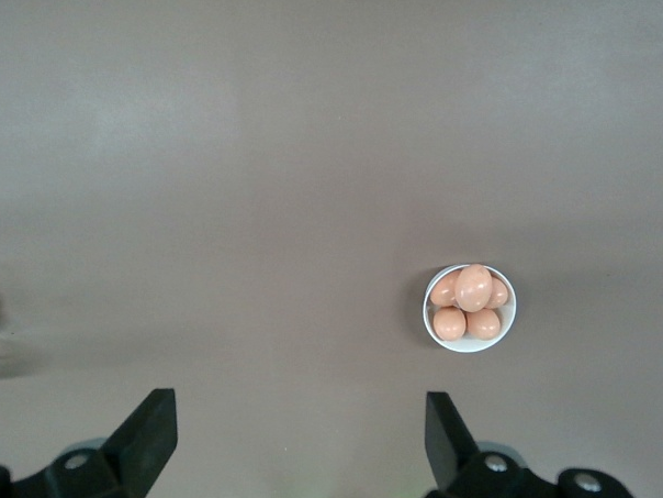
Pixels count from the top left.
Looking through the camera, pixel (358, 286) is about 23.1 inches away.
Looking through the camera, pixel (434, 415) is about 5.3 inches away.
Looking through the camera, pixel (23, 118) is about 21.3 inches away.
Looking through the camera, pixel (603, 480) is about 3.7 inches away.
Looking through the camera, pixel (348, 305) is about 23.4 inches away.
Looking through the camera, pixel (344, 132) is about 21.3 inches away.
